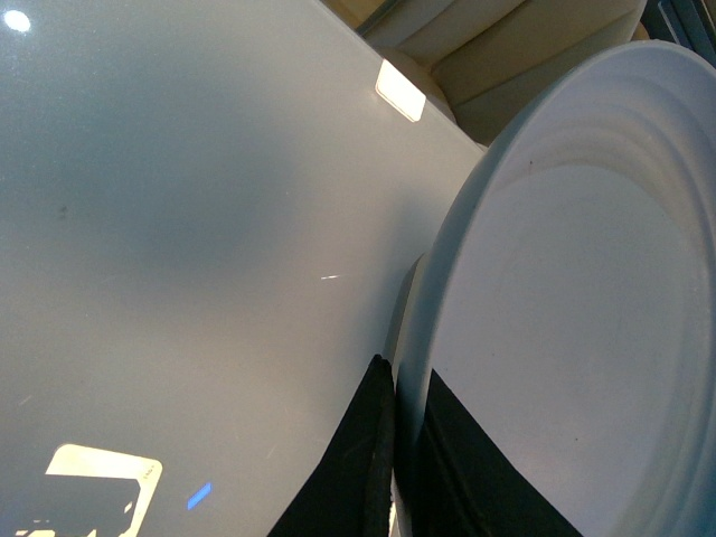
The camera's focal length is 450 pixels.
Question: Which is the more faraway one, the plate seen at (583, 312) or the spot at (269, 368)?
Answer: The spot at (269, 368).

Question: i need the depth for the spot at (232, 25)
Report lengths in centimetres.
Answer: Roughly 43.7 centimetres.

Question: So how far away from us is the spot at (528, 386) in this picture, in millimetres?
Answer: Roughly 135 millimetres.

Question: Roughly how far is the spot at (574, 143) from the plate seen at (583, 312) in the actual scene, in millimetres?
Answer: Roughly 55 millimetres.

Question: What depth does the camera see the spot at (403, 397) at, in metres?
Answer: Roughly 0.083 metres.

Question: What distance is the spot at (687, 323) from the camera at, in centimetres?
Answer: Roughly 18.4 centimetres.

